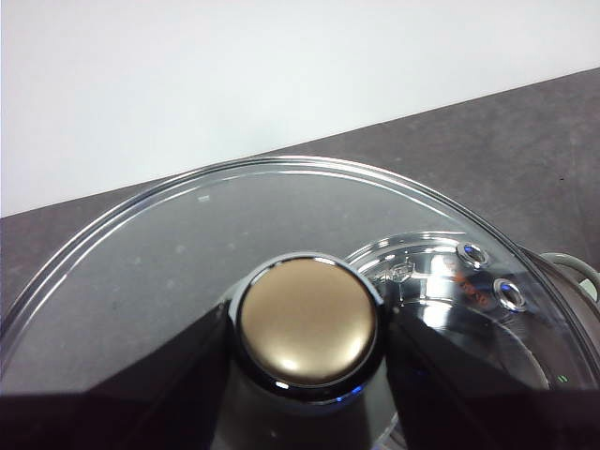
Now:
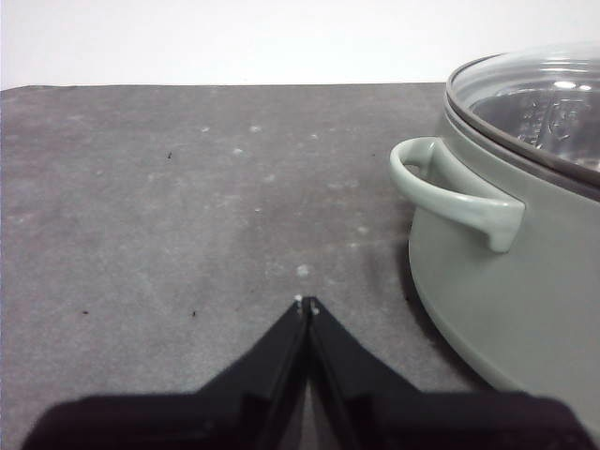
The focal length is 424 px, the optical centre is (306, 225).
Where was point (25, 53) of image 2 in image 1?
out of view
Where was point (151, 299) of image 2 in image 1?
out of view
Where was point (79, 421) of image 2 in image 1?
on the gripper
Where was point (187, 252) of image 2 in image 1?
hidden
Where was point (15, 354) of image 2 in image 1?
out of view
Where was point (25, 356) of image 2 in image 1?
out of view
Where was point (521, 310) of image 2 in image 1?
out of view
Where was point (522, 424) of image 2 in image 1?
on the gripper
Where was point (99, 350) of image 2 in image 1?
out of view
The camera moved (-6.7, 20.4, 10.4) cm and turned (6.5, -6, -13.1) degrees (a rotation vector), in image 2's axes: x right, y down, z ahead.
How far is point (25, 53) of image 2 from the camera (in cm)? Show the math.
In image 1: out of view, so can't triangulate
Depth by eye ≈ 68.7 cm
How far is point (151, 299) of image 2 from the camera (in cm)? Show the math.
In image 1: out of view, so can't triangulate
Depth by eye ≈ 29.8 cm
